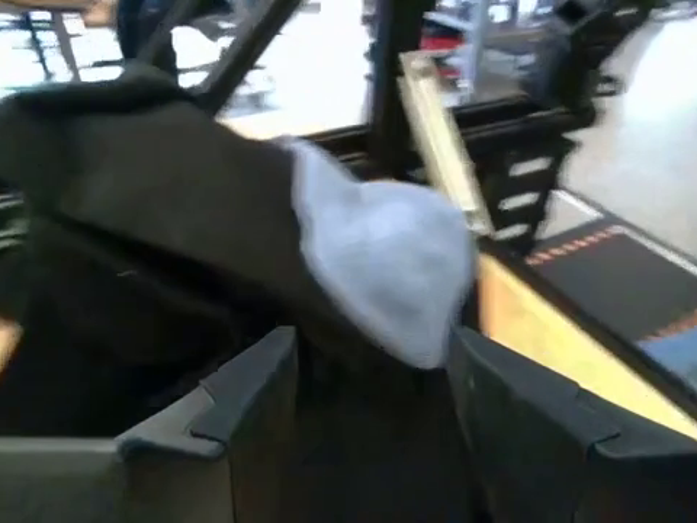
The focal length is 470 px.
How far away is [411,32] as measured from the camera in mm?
351

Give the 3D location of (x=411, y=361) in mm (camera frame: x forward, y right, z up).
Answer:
(129, 17, -27)

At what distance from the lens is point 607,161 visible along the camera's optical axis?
2252mm

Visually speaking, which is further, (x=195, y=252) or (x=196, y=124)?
(x=196, y=124)

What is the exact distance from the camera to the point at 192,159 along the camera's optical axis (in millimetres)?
141

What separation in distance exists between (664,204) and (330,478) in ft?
7.359

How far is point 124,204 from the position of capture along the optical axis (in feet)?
0.419

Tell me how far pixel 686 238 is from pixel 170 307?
2071mm

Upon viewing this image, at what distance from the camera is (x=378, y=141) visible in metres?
0.399

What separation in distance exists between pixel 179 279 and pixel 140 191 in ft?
0.092

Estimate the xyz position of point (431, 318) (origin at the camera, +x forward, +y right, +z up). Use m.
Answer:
(0.132, 0.023, -0.016)

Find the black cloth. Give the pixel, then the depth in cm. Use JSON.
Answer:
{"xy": [148, 189], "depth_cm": 13.1}

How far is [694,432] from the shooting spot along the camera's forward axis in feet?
0.766

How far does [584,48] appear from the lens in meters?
0.466

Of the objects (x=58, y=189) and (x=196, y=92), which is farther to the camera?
(x=196, y=92)

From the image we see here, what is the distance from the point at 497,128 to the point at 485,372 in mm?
429

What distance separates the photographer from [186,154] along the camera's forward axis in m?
0.142

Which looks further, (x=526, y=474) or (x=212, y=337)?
(x=212, y=337)
